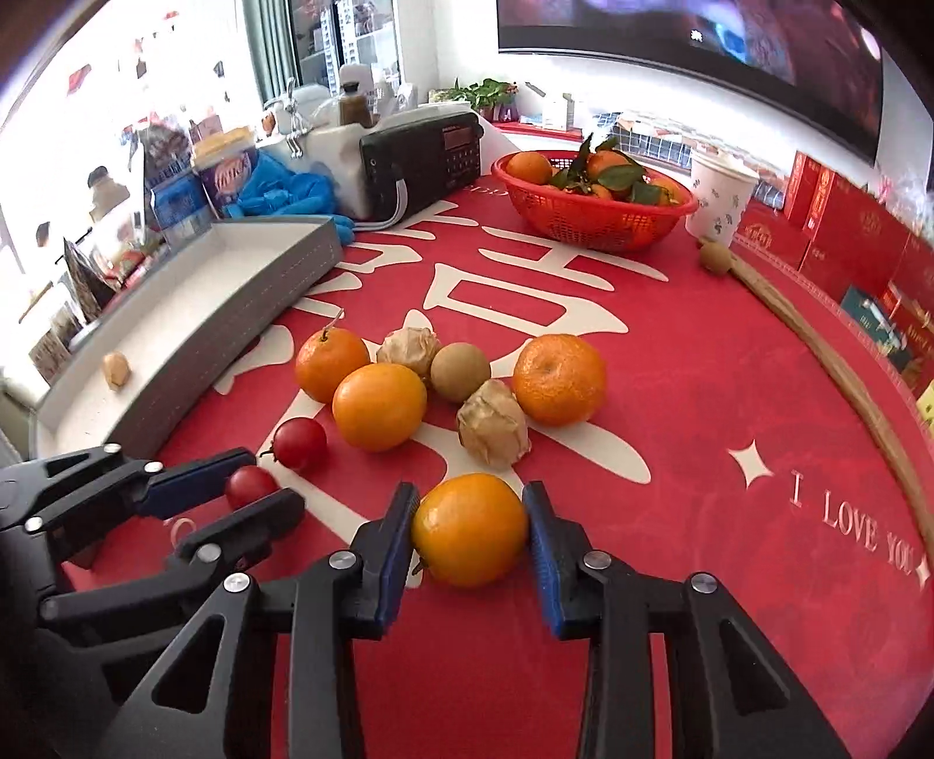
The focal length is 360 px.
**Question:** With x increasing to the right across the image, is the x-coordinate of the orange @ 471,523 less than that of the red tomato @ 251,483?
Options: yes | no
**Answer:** no

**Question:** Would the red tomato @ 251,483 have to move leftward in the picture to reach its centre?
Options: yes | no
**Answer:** no

